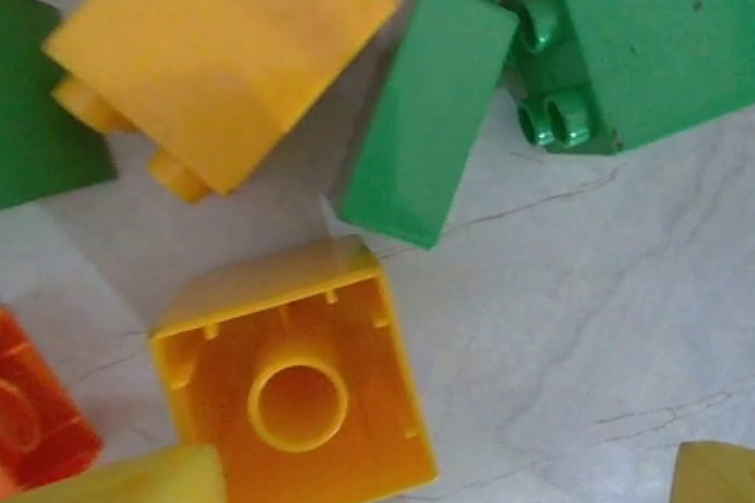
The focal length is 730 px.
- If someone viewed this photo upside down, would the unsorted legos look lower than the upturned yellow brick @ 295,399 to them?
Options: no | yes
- yes
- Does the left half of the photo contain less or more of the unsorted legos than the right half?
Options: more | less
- more
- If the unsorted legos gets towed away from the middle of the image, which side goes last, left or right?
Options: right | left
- right
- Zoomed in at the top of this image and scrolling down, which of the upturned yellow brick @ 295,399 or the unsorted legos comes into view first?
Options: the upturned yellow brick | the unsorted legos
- the unsorted legos
